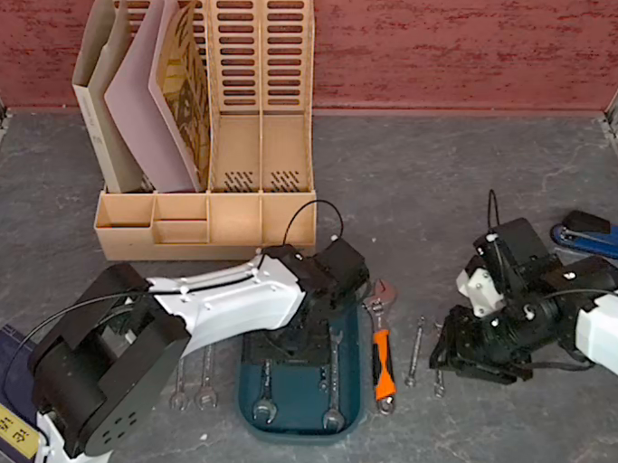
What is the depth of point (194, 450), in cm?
84.8
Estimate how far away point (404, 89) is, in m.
1.227
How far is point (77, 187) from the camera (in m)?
1.125
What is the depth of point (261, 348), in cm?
83.3
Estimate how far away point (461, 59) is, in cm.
117.5
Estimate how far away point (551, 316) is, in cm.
60.2
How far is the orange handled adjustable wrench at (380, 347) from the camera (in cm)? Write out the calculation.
Edge pixels: (378, 280), (382, 414)
True size ≈ 19.3 cm
Apparent size = √((382 - 378)² + (414 - 280)²) = 134 px
Focal length ≈ 650 px
Distance = focal length · true size / apparent size = 650 · 19.3 / 134 = 93.6 cm
